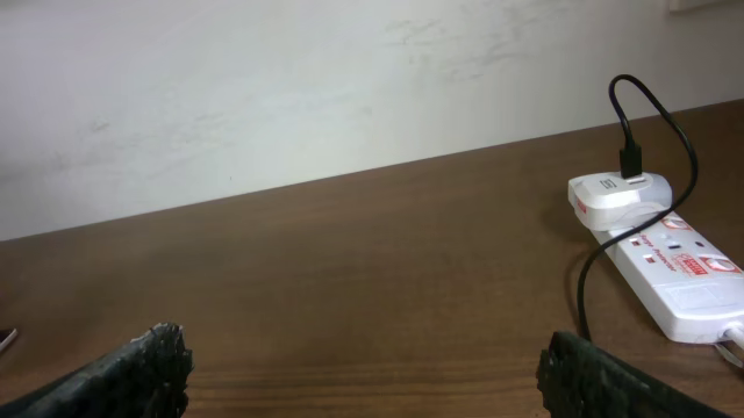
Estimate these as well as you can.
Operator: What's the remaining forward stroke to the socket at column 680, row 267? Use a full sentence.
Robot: The remaining forward travel before the fingers are even with the socket at column 680, row 267 is 161 mm.
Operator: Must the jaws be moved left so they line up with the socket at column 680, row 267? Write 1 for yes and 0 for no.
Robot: 0
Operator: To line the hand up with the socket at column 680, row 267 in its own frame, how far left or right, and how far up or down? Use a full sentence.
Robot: To line the gripper up with the socket at column 680, row 267 in its own frame, it should move 228 mm to the right and 83 mm down.
